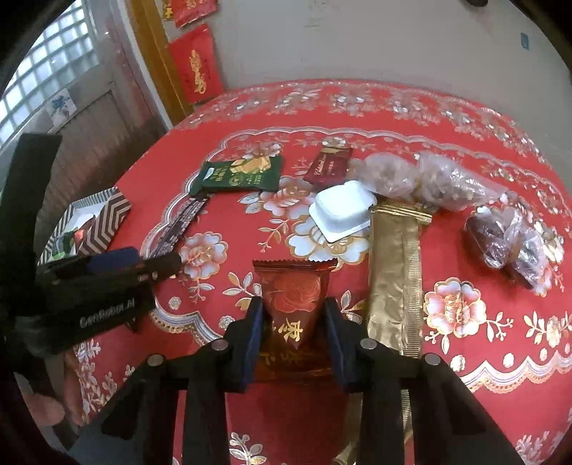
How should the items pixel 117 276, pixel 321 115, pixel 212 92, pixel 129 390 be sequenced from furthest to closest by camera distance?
pixel 212 92 → pixel 321 115 → pixel 117 276 → pixel 129 390

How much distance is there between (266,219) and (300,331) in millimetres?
108

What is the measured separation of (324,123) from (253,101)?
0.22 meters

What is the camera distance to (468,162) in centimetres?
19.0

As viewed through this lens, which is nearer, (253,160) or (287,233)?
(287,233)

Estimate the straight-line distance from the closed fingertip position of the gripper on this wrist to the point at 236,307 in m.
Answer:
0.04

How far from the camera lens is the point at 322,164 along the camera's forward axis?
0.616 feet

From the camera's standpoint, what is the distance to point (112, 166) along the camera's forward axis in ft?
1.46

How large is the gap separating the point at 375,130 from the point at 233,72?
508 mm

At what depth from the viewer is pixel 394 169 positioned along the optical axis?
0.452 feet

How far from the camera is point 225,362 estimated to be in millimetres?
71

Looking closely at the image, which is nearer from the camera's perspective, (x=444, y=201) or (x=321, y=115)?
(x=444, y=201)

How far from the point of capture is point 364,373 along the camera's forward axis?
0.219 ft

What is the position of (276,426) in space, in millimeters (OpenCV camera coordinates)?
(-9, 103, 95)

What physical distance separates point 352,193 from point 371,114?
210 millimetres

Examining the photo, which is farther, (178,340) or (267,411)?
(178,340)

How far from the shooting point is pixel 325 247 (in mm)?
158

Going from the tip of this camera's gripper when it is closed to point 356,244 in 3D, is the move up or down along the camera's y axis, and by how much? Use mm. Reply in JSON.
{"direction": "up", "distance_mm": 38}

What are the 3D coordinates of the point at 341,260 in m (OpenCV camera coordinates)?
(0.035, 0.010, 0.150)

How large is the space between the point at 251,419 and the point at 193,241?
0.490 feet

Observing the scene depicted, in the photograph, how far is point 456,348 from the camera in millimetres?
98

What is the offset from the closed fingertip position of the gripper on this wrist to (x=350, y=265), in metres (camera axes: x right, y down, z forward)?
(0.039, -0.023, 0.017)

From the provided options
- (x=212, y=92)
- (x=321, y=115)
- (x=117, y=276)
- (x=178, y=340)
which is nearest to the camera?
(x=117, y=276)

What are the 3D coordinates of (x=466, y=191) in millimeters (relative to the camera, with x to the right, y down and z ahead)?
(128, -40, 120)

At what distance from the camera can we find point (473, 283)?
0.386 ft

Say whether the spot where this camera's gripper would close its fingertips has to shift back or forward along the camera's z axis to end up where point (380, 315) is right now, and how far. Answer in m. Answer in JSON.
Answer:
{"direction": "back", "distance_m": 0.028}

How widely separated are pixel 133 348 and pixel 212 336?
0.08 meters
